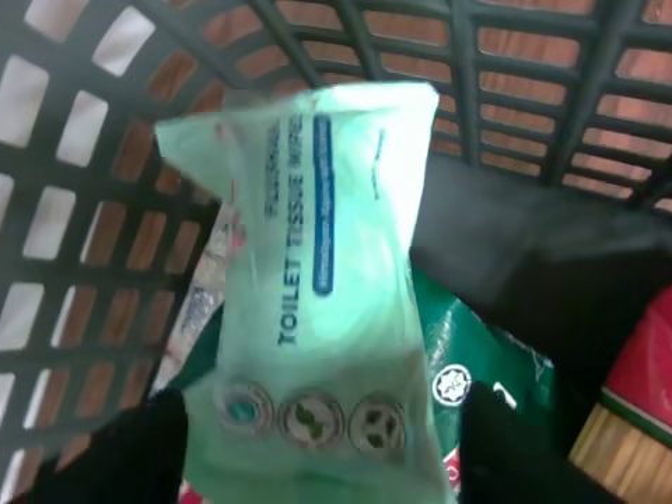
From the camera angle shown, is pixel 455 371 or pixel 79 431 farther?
pixel 79 431

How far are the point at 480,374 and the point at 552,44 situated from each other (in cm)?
20.4

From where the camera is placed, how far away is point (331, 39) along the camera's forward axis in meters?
0.157

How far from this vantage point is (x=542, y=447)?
2.81 inches

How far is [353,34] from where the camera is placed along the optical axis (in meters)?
0.149

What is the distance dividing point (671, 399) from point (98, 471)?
0.546 feet

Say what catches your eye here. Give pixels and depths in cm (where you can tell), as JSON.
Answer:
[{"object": "dark green packet", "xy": [482, 378]}, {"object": "red packet", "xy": [671, 367], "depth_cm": 15.4}, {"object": "pale mint-green plastic tissue packet", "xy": [321, 280]}]

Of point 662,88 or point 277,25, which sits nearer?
point 662,88

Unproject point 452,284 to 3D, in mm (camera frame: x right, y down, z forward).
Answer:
(60, 17, 242)

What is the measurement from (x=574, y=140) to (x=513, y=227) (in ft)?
0.223

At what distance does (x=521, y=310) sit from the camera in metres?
0.229

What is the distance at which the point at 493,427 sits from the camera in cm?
8.3

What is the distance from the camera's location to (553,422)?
172mm

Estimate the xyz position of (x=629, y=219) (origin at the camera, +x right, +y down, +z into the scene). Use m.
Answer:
(0.131, -0.015, 0.215)

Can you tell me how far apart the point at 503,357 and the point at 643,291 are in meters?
0.092

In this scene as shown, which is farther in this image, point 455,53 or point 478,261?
point 478,261

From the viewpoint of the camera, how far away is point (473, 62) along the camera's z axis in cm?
14.4

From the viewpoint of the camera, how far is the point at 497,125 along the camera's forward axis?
0.610 feet
